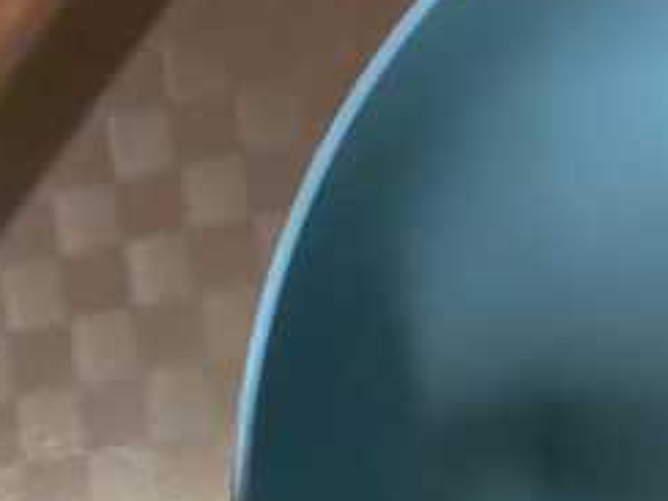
[request] How far back from the lens is the point at 135,439?
a: 16.0 cm
b: 30.5 cm
[reply] a
[request] Find the depth of the point at 589,318.
a: 10.0 cm
b: 14.6 cm
c: 6.9 cm
[reply] b
[request] Is the point at 302,316 at a shallower depth than the point at 622,316?
a: No
b: Yes
[reply] b
[request] What's the camera depth reading for the point at 376,294?
a: 12.5 cm
b: 19.9 cm
c: 31.5 cm
d: 7.9 cm
[reply] a
[request] What is the depth value of the point at 573,258?
a: 9.1 cm
b: 14.5 cm
[reply] b
[request] Find the depth of the point at 409,20.
a: 7.9 cm
b: 5.4 cm
c: 3.8 cm
d: 11.4 cm
[reply] d
[request] How much distance lies between the point at 573,258 and the point at 409,20, point to point?
a: 2.5 cm
b: 22.7 cm
c: 5.2 cm
d: 10.8 cm
[reply] c
